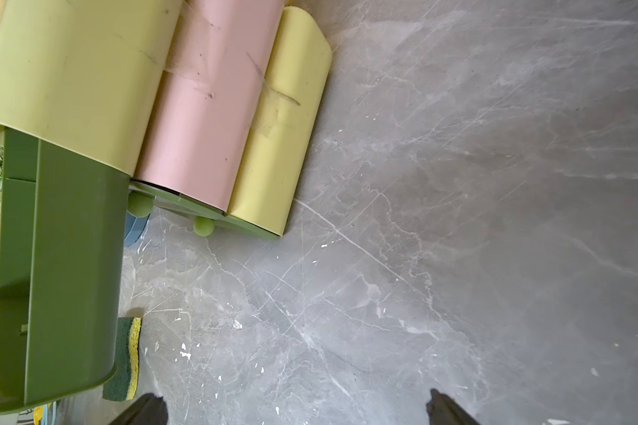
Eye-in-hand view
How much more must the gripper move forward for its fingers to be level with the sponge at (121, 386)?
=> 8.5 inches.
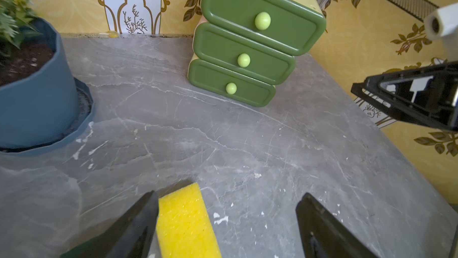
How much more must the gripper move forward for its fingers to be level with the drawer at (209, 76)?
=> 11.6 inches.
